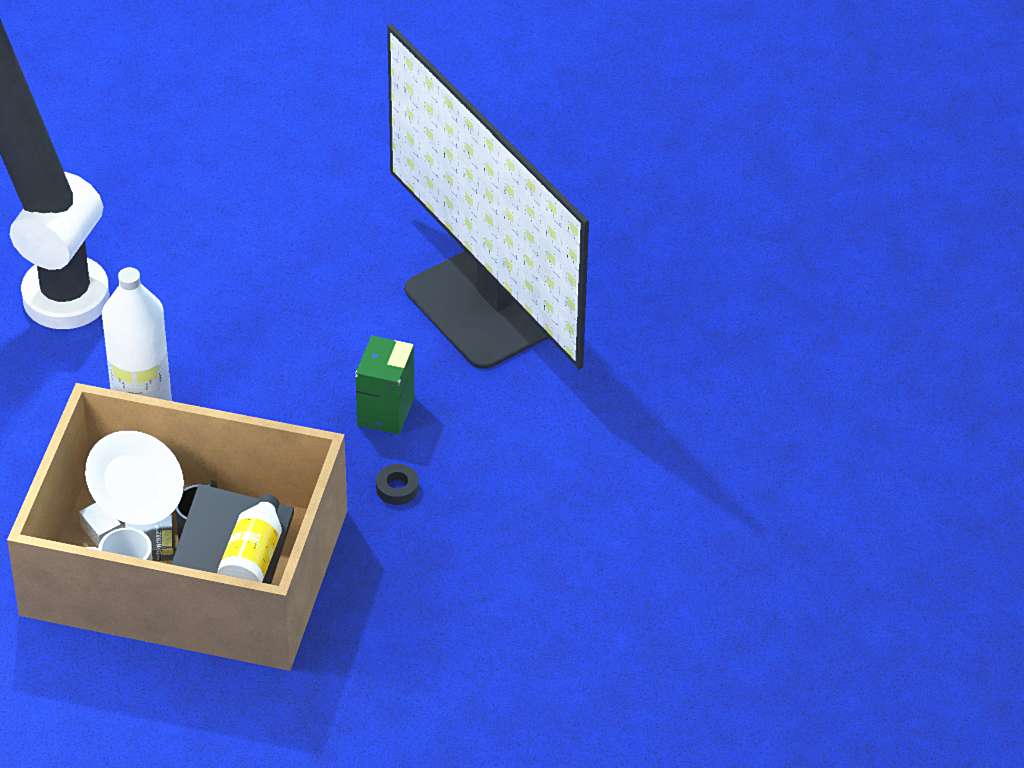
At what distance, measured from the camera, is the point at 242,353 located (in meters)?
5.234

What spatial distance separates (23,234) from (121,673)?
28.50 inches

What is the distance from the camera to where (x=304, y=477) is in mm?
4974

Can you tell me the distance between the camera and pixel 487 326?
17.266 ft

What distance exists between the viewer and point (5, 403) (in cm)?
516.1

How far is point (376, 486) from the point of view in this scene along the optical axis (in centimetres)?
504.5

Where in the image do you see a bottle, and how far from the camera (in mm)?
[136, 339], 4948 mm

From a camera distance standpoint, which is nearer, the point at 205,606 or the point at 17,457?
the point at 205,606

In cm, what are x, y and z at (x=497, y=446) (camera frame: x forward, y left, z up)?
(511.5, 2.1, -9.3)

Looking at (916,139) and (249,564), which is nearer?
(249,564)

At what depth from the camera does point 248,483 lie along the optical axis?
501.6cm

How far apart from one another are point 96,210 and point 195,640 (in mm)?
731

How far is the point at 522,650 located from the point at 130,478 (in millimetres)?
608

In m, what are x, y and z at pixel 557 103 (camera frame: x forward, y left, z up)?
(5.607, -0.074, 0.456)

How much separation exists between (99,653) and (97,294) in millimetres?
662

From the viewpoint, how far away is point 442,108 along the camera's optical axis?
5.103m

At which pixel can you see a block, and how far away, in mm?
(97, 523), 4960 mm

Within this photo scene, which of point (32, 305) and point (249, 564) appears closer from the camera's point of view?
point (249, 564)

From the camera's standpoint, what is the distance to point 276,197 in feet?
17.901
